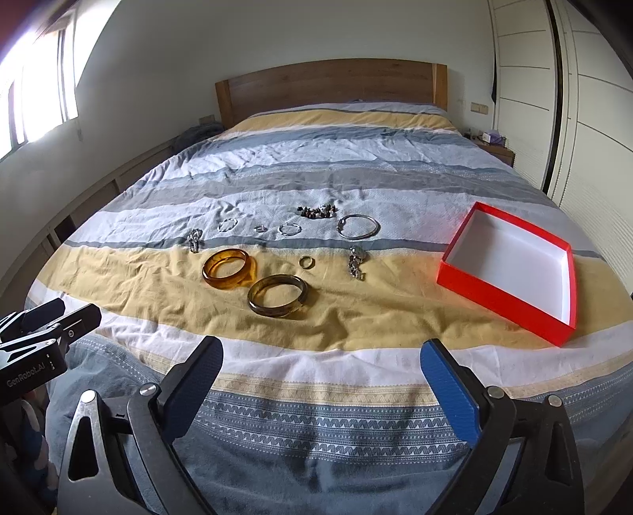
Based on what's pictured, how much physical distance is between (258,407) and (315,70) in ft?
6.640

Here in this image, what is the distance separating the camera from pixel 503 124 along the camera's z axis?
1.308 m

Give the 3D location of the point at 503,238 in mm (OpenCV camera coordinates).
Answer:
(318, -55, 340)

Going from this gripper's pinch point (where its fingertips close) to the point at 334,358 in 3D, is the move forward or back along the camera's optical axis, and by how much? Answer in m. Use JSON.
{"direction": "forward", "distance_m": 0.097}

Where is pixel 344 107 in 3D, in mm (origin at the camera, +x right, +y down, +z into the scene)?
(148, -1068, 1346)

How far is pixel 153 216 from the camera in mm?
543

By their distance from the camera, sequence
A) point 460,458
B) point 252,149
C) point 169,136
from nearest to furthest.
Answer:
point 460,458
point 252,149
point 169,136

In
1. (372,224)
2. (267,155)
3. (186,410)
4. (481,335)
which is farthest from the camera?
(267,155)

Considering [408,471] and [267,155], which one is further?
[267,155]

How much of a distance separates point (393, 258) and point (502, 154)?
5.812 feet

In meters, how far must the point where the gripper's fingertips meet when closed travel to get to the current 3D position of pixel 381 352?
0.124

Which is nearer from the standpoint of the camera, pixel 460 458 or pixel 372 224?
pixel 460 458

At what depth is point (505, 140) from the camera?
4.337 feet

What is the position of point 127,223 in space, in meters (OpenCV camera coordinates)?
(-0.576, -0.139, 0.543)

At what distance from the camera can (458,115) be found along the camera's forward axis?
4.872ft

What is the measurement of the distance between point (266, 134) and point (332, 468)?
1442 mm

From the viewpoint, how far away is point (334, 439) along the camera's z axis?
167mm

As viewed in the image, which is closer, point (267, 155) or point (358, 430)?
point (358, 430)

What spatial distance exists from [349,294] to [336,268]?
0.053 meters

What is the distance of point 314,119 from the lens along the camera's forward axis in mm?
1295

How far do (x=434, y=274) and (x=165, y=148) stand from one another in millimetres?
2236

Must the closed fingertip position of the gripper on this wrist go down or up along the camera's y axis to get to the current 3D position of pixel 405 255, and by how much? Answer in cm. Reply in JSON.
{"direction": "up", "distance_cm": 5.8}

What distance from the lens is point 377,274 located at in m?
0.312

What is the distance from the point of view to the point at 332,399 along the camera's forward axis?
19.0 centimetres

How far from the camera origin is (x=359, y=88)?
1.450 m

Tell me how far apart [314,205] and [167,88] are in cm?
214.8

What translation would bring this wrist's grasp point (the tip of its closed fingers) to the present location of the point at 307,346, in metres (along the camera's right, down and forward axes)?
(-0.017, 0.044, 0.120)
